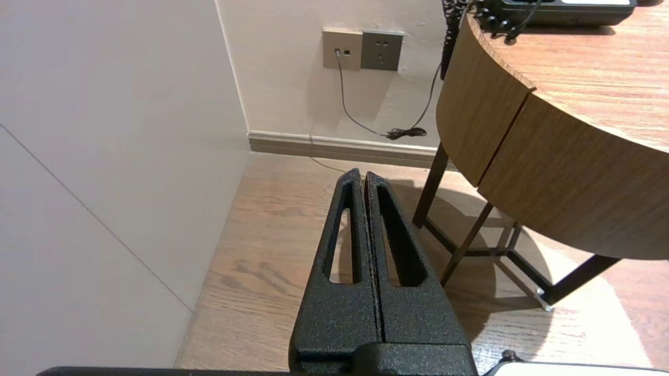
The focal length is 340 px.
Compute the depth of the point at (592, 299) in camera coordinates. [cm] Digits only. 82.0
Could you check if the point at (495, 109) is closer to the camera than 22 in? yes
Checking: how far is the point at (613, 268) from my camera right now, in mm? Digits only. 866
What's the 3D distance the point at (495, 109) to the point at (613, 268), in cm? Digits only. 78.2
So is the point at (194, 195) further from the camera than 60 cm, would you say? yes
